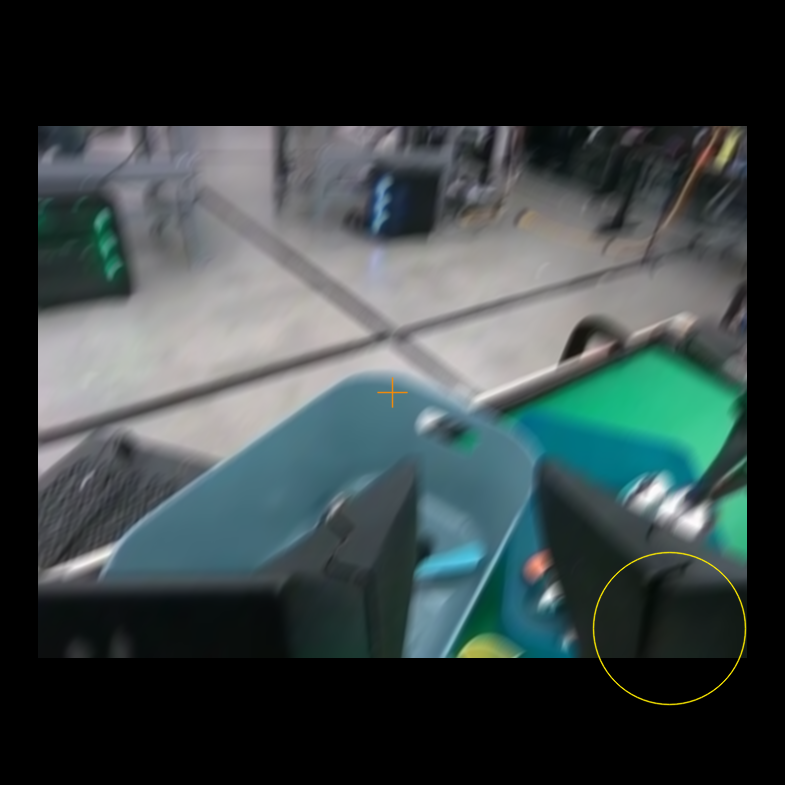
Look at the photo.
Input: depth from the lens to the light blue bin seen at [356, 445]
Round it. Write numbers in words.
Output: forty-four centimetres
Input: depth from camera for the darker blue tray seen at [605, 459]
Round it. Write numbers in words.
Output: fifty-one centimetres
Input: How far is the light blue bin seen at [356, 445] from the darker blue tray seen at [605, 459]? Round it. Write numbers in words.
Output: twenty-eight centimetres
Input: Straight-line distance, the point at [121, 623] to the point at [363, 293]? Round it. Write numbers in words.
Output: two hundred fifty-nine centimetres
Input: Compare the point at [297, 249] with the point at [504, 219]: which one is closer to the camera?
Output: the point at [297, 249]
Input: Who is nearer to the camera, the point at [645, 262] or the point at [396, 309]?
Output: the point at [396, 309]
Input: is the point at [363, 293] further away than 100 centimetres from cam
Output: yes
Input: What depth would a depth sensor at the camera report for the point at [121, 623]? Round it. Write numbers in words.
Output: four centimetres
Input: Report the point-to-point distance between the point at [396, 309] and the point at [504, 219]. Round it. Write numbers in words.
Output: two hundred two centimetres
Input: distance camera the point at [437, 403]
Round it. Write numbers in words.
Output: forty-one centimetres
